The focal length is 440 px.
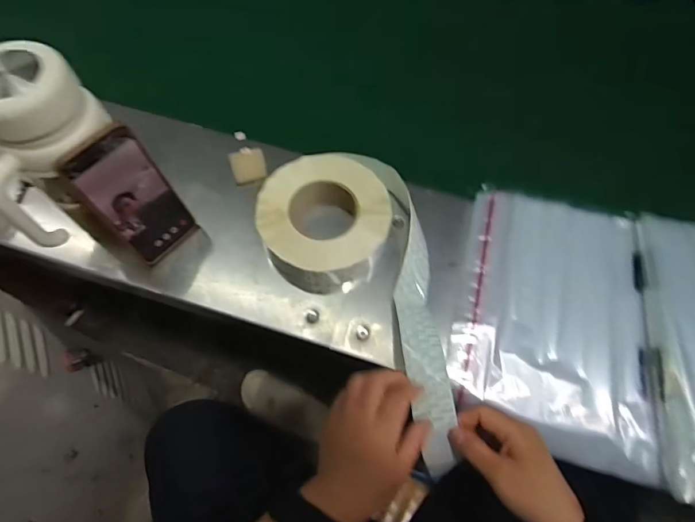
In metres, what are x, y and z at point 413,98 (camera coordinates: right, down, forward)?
(0.105, -0.259, 0.700)

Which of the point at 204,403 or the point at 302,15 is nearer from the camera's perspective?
the point at 204,403

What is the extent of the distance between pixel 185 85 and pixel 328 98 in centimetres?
26.6

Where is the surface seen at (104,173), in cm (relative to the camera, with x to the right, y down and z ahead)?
(-23.6, -8.5, 42.6)

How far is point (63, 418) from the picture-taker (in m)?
0.67

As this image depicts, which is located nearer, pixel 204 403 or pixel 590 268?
pixel 590 268

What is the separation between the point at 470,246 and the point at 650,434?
0.26 meters

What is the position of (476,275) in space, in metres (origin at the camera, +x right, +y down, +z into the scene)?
(0.151, 0.016, 0.515)

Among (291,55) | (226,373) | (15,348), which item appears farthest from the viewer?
(226,373)

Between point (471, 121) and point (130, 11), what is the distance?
59.7 centimetres

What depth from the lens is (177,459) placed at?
0.62m

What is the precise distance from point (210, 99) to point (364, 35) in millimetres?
306

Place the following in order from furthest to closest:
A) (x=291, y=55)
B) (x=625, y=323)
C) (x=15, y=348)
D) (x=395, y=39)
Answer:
(x=291, y=55), (x=395, y=39), (x=15, y=348), (x=625, y=323)

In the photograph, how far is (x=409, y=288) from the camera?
497 mm

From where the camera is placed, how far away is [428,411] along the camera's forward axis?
0.41 meters

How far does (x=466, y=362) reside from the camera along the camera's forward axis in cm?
46.6

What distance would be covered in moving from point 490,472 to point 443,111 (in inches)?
19.80

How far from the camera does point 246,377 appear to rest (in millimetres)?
1105

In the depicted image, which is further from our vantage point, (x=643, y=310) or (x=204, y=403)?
(x=204, y=403)

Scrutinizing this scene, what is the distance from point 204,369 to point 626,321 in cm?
95.3

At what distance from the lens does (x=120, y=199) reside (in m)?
0.45

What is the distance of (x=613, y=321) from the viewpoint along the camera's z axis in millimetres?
499

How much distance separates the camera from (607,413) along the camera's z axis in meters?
0.46
